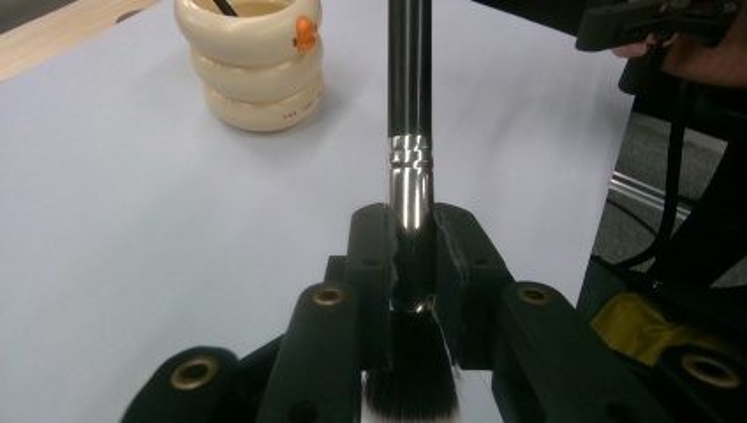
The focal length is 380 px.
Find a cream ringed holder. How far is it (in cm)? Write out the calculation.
Location: (251, 60)
Endpoints: (194, 66), (321, 66)
Span in the image = 321 - 194 = 127 px
Physical span: about 9.4 cm
Distance from the camera = focal length * physical span / span in the image = 380 * 9.4 / 127 = 28.1 cm
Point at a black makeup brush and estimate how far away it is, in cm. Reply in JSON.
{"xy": [409, 97], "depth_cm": 8.4}
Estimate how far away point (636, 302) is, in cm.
32.9
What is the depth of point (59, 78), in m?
0.341
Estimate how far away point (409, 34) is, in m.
0.084
